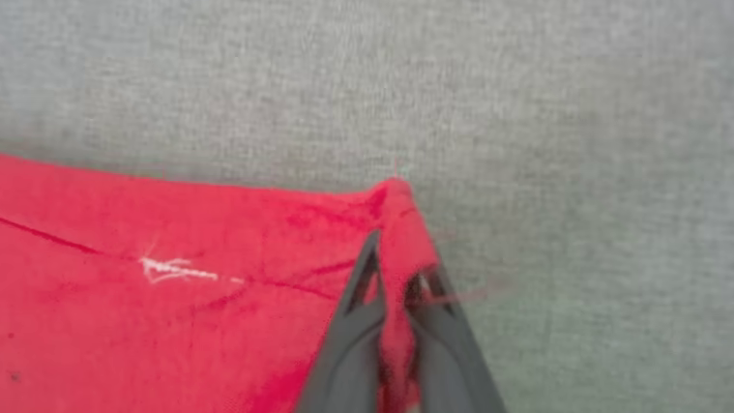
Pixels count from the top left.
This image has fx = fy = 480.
[request] Give me the depth of pixel (725, 175). Measure in inches.
[reply] about 4.9 inches
[request] So how far away from us is pixel (553, 182) in this picture, in inches?
[reply] about 5.2 inches
[request] From where this photo was taken, how far away is pixel (294, 246), in inches?
[reply] about 5.5 inches
[request] How far is pixel (130, 350) from where the picture was taken, in inches?
[reply] about 5.7 inches
[request] Tell me the distance from the camera to pixel (120, 203). Measure in inches.
[reply] about 6.0 inches
[request] How far from the camera would you say pixel (248, 187) is, in inches?
[reply] about 5.8 inches
